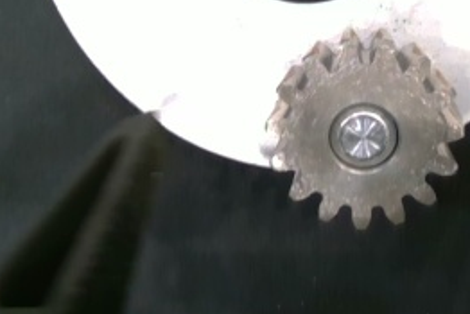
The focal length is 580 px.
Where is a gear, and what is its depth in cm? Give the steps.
Location: (365, 121)
Opposite edges: (293, 199), (434, 68)
Size in the image = √((434 − 293)² + (199 − 68)²) = 192 px
True size ≈ 4.0 cm
Distance = focal length × true size ÷ size in the image = 580 × 4.0 ÷ 192 = 12.1 cm
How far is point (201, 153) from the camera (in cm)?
16.6
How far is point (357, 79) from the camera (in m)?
0.117
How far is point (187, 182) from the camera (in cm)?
16.9
